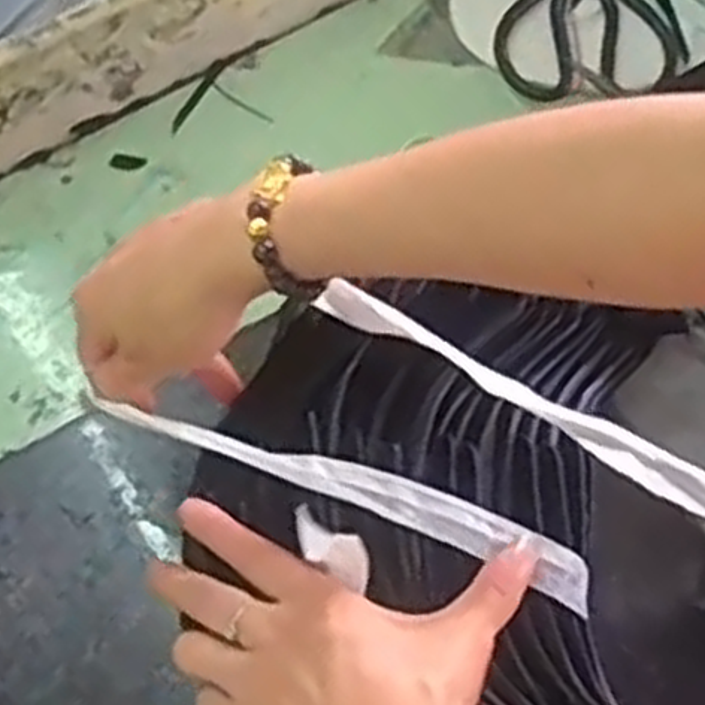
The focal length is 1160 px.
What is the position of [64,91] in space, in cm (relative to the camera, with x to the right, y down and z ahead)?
(-16.3, -14.8, 65.5)

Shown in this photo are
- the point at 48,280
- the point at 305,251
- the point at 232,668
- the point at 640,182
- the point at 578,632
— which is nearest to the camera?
the point at 640,182

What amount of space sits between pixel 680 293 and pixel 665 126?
0.195 ft

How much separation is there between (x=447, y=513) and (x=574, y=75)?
1.047 feet

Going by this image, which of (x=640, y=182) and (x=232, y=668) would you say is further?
(x=232, y=668)

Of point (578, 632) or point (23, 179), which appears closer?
point (578, 632)

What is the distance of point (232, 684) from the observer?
45.5 centimetres

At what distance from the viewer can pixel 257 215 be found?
0.403 metres

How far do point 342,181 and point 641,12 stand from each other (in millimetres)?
399

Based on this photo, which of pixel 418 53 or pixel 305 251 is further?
pixel 418 53

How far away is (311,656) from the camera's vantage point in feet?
1.439

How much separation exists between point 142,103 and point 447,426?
312mm

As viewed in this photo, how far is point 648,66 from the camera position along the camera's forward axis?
0.690 meters

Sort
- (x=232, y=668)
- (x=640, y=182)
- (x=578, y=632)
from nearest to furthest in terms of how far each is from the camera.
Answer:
1. (x=640, y=182)
2. (x=232, y=668)
3. (x=578, y=632)

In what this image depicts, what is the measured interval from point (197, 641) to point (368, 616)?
7.0 cm

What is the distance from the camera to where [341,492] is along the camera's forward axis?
48.0 cm

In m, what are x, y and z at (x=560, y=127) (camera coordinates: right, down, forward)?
(0.062, -0.067, 0.344)

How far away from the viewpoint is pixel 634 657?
0.548 m

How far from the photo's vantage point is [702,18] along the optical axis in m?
0.709

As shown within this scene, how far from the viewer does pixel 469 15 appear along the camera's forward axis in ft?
2.321

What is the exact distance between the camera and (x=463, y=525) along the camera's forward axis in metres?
0.490

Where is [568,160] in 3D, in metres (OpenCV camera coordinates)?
(0.065, -0.058, 0.344)

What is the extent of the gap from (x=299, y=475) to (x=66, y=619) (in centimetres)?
16.5
